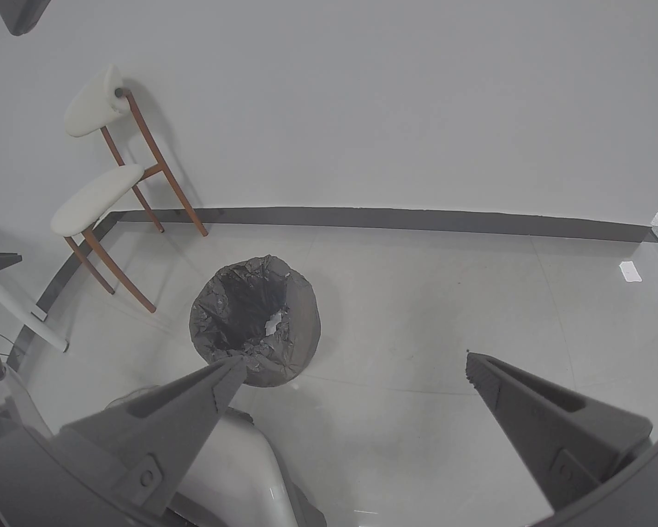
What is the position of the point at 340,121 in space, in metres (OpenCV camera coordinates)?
(0.026, -0.379, 0.578)

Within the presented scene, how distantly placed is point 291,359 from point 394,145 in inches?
22.52

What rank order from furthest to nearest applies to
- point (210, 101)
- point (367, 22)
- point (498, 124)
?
1. point (210, 101)
2. point (498, 124)
3. point (367, 22)

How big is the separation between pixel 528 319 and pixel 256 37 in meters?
1.025

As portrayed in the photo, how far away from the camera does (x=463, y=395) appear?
45.0 cm

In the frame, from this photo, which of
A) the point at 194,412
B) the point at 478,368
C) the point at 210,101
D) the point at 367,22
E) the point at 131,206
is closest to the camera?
the point at 194,412

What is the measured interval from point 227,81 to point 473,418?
1059mm

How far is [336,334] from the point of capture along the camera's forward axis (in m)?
0.625

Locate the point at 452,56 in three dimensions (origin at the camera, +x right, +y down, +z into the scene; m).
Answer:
(0.270, -0.460, 0.376)

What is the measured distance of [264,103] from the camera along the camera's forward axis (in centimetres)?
58.9

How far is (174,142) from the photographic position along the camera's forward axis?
2.563ft

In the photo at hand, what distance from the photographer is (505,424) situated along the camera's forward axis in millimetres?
63

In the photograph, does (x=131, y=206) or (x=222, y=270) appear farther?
(x=131, y=206)

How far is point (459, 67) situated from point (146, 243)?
4.885 feet

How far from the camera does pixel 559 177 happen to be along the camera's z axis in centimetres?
48.0

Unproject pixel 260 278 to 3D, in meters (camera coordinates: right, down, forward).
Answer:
(-0.148, 0.034, 0.519)

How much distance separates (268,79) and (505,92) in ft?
2.003

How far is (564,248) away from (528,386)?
2.959ft

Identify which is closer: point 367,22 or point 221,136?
point 367,22

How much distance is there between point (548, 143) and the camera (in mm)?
432

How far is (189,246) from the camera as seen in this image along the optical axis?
0.999 m

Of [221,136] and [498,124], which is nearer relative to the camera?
[498,124]

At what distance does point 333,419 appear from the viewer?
48.8 centimetres
